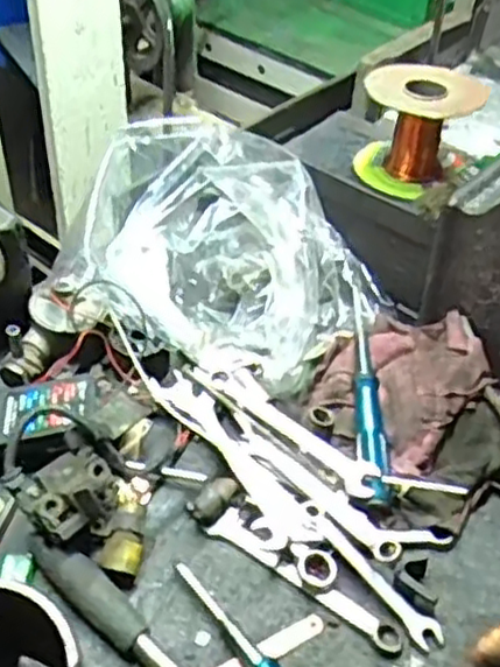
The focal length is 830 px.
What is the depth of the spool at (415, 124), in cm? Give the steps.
Edge pixels: (364, 90), (491, 90)
Actual size: about 10.6 cm
Apparent size = 491 - 364 = 127 px
Depth = focal length * actual size / apparent size = 830 * 10.6 / 127 = 69.3 cm
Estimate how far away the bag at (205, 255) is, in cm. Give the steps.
Edge pixels: (75, 221), (379, 307)
Actual size: about 28.1 cm
Apparent size = sqrt((379 - 75)^2 + (307 - 221)^2) = 316 px
Depth = focal length * actual size / apparent size = 830 * 28.1 / 316 = 73.8 cm
